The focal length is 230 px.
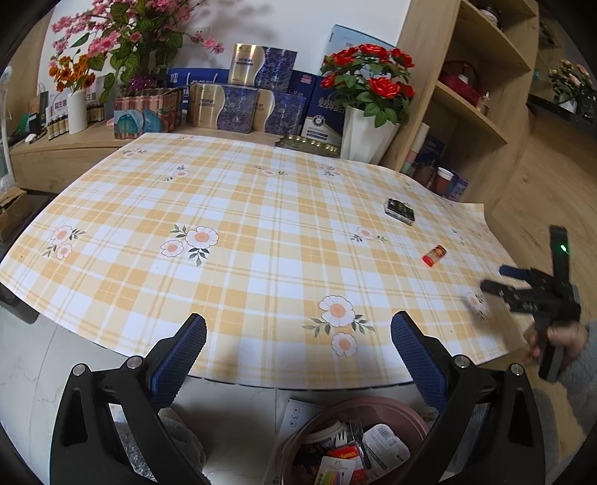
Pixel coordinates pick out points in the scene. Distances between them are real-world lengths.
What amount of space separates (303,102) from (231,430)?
33.65 inches

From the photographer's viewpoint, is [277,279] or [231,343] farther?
[277,279]

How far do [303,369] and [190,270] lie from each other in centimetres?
14.5

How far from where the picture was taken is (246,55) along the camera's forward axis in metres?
0.544

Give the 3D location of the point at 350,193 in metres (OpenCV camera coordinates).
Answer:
(0.111, -0.110, 0.453)

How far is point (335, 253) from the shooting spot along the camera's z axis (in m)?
0.296

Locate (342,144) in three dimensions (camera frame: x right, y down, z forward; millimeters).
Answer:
(147, -329, 673)

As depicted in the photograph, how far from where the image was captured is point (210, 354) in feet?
0.524

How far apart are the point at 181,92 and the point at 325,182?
2.005 feet

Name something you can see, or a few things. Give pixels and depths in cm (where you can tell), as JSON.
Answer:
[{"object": "wrapper", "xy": [434, 254], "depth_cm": 35.4}, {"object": "brown trash bin", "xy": [355, 444]}, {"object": "box", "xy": [400, 211], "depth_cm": 41.8}]

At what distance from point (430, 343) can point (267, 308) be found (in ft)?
0.511

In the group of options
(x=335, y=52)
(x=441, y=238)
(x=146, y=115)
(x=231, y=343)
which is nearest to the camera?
(x=231, y=343)

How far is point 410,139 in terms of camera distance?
56.6 cm

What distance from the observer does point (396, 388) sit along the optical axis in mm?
173

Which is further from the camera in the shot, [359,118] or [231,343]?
[359,118]

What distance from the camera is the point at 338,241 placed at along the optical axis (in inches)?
12.43

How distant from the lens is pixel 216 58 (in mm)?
664

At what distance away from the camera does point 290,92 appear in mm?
696
